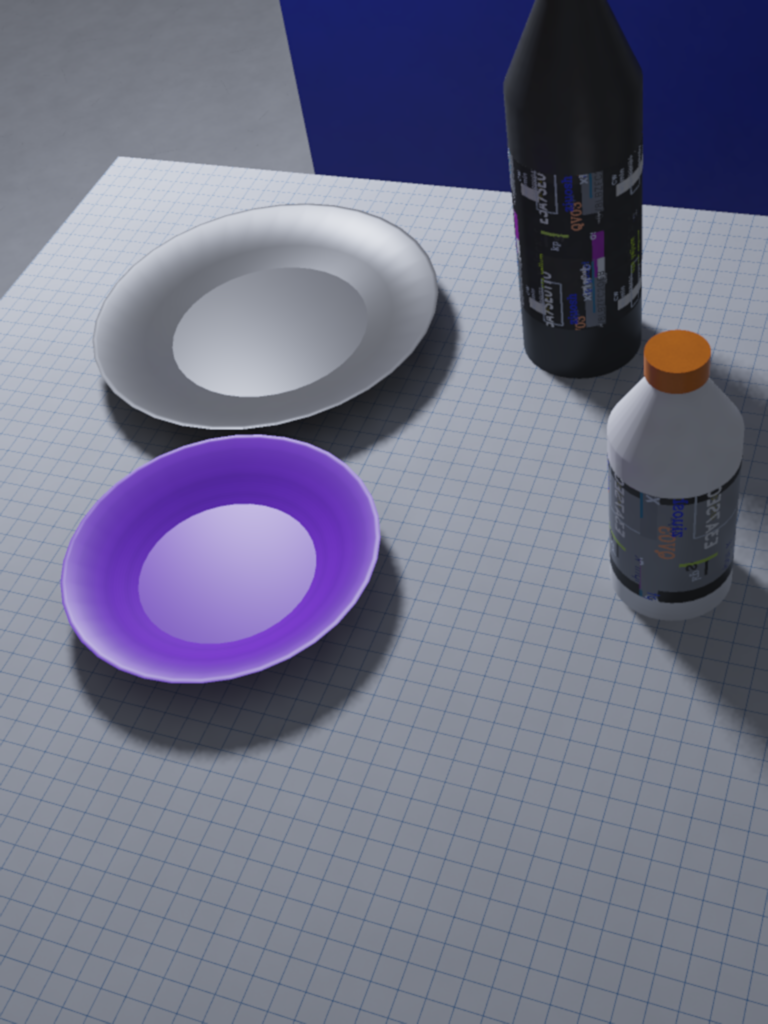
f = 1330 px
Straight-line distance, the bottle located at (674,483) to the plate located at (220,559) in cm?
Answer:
27.7 cm.
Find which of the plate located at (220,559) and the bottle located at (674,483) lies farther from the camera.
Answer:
The plate.
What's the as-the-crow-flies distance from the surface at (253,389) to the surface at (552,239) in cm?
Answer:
22.4 cm.
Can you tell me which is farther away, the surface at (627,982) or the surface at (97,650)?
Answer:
The surface at (97,650).
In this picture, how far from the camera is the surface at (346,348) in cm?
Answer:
88.4 cm.
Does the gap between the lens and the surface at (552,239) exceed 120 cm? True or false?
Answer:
False.
